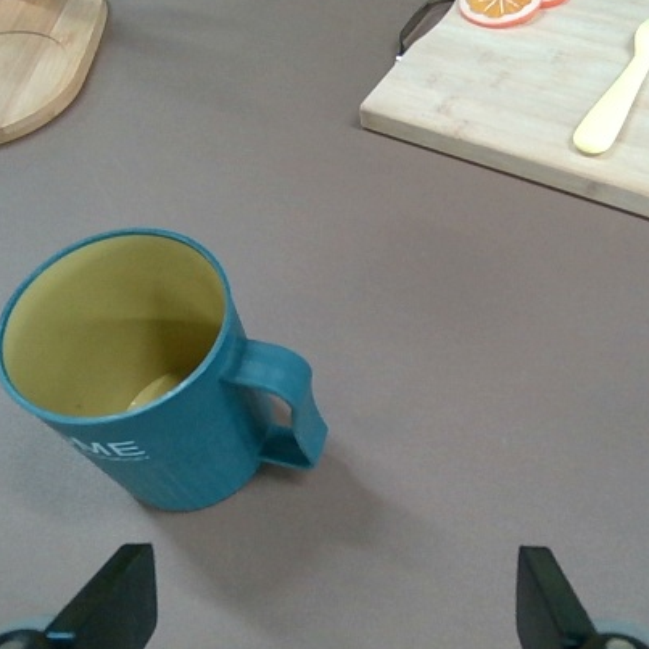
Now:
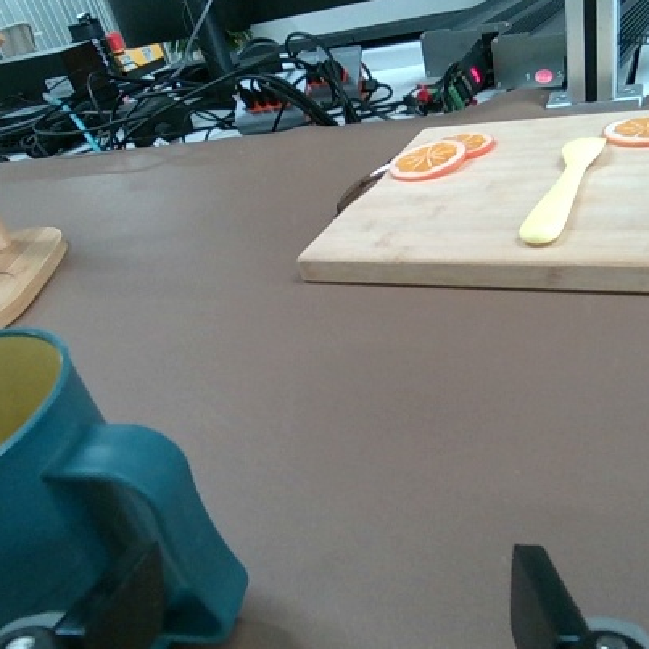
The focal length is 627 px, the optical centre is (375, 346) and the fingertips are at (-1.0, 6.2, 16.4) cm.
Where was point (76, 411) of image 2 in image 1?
[235, 328]
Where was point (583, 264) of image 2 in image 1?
[621, 187]
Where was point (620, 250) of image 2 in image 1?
out of view
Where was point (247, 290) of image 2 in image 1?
[306, 124]
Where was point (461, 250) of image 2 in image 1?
[517, 139]
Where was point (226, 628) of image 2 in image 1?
[312, 464]
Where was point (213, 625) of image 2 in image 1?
[303, 460]
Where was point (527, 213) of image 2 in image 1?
[585, 109]
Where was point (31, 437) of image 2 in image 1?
[216, 359]
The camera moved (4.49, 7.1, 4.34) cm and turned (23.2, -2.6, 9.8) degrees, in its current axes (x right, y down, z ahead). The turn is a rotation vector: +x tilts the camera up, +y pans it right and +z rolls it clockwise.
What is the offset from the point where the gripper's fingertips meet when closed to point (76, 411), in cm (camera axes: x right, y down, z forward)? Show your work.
Match in image 1: (235, 328)
Lens distortion: small
Without the rotation = (235, 328) rotated by (-23.2, 2.6, -9.8) degrees = (277, 616)
Shift in y = 616 - 411 = 205 px
Pixels from centre = 616 - 346 = 270 px
Depth = (focal length × move down - pixels from centre × move ahead) / shift = (627 × 7.1 - 270 × 4.34) / 205 = (4451.7 - 1171.8) / 205 = 3279.9 / 205 = 16.0 cm
Right of the camera = (x - centre x) × depth / focal length = (76 - 375) × 16.0 / 627 = -7.6 cm
Down from the camera = (y - centre y) × depth / focal length = (411 - 346) × 16.0 / 627 = 1.7 cm
Offset = (right, down, depth) - fingertips = (-7.6, 1.7, 16.0) - (-1.0, 6.2, 16.4) = (-6.6, -4.5, -0.4) cm
Between the fingers? no
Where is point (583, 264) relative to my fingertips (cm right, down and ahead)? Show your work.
Match in image 1: (621, 187)
Lens distortion: small
Without the rotation = (621, 187) rotated by (-23.2, 2.6, -9.8) degrees = (637, 402)
Shift in y = 402 - 264 = 138 px
Pixels from centre = 402 - 346 = 56 px
Depth = (focal length × move down - pixels from centre × move ahead) / shift = (627 × 7.1 - 56 × 4.34) / 138 = (4451.7 - 243.04) / 138 = 4208.66 / 138 = 30.5 cm
Right of the camera = (x - centre x) × depth / focal length = (583 - 375) × 30.5 / 627 = 10.1 cm
Down from the camera = (y - centre y) × depth / focal length = (264 - 346) × 30.5 / 627 = -4.0 cm
Offset = (right, down, depth) - fingertips = (10.1, -4.0, 30.5) - (-1.0, 6.2, 16.4) = (11.1, -10.2, 14.1) cm
Between the fingers? no
